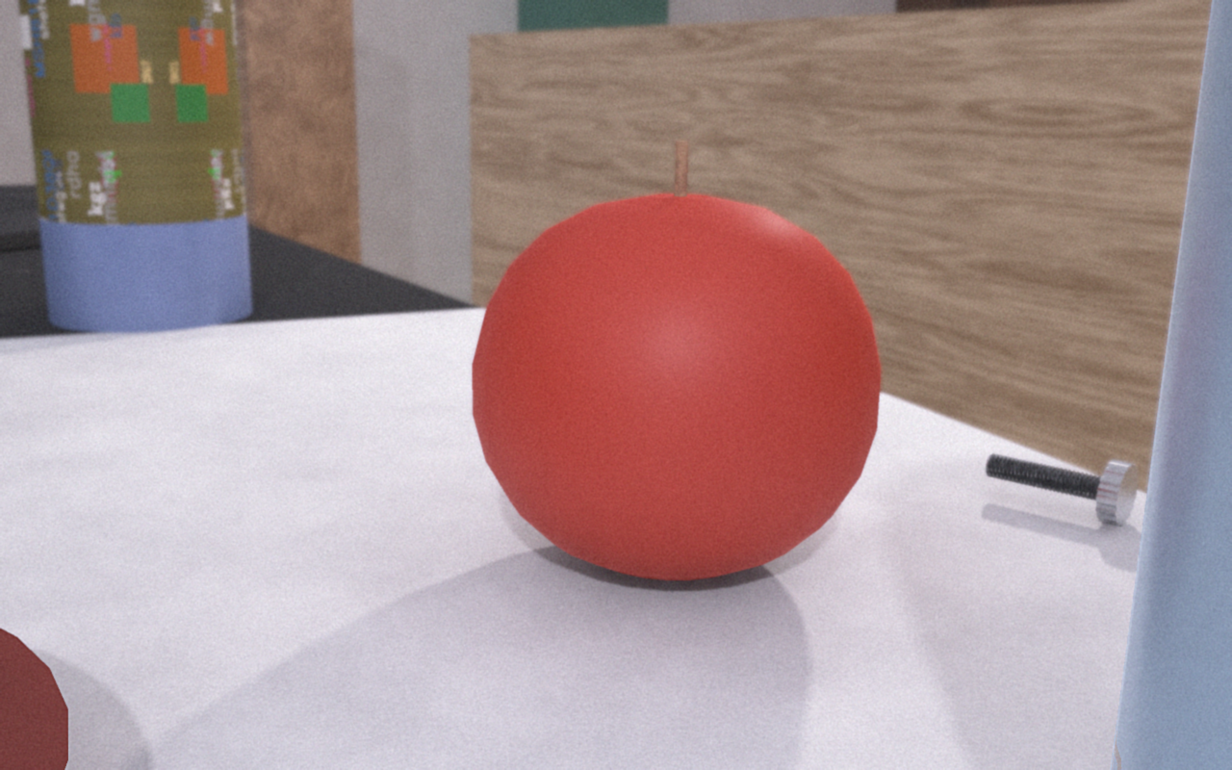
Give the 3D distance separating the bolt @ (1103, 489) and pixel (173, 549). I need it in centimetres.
Estimated: 19.7 centimeters.
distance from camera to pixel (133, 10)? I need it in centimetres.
The depth is 42.3 centimeters.
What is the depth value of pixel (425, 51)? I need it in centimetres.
I'd estimate 297.9 centimeters.
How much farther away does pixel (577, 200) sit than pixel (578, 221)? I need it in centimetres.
Just about 87.6 centimeters.
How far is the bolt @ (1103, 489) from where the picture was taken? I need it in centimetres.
Roughly 26.3 centimeters from the viewpoint.
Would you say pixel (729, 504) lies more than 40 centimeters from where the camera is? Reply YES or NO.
NO
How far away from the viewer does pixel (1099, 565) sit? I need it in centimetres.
24.6 centimeters.
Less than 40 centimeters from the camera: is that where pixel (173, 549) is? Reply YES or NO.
YES
